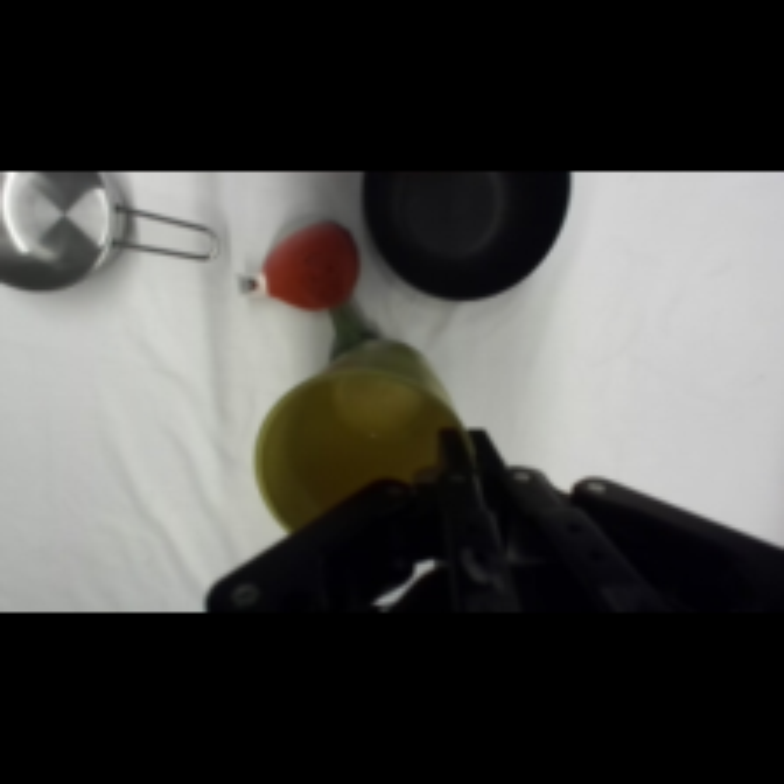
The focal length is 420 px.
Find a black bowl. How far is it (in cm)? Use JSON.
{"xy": [467, 229], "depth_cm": 41.5}
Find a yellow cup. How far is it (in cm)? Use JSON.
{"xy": [344, 449], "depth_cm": 20.8}
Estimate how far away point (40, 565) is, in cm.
46.0
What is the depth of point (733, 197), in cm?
43.6
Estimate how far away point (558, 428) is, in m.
0.483
